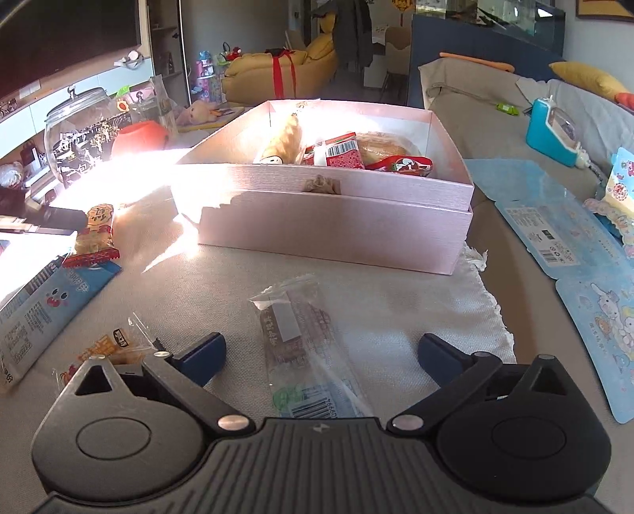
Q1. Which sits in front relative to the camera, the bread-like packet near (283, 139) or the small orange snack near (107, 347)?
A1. the small orange snack

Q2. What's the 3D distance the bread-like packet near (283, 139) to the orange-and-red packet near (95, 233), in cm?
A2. 18.7 centimeters

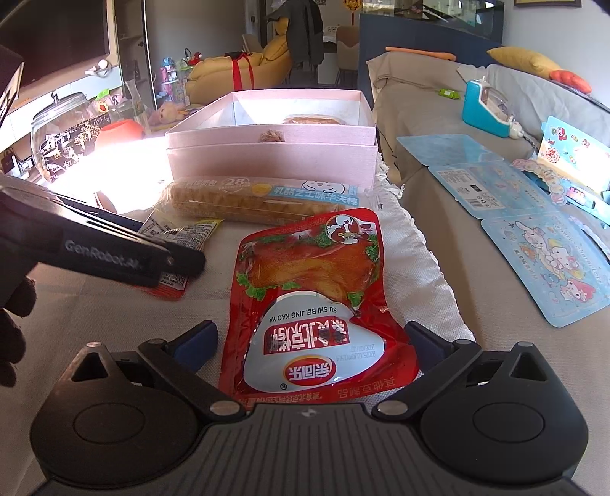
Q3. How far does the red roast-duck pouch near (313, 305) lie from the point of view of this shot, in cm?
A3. 14.4 centimeters

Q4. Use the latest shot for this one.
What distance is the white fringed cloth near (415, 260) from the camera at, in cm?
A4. 19.1 centimeters

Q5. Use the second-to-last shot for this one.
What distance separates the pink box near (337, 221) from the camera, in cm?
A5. 17.8 centimeters

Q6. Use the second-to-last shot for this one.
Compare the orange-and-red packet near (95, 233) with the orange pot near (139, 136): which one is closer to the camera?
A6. the orange-and-red packet

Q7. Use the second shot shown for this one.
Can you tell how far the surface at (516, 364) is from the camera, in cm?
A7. 6.6 centimeters

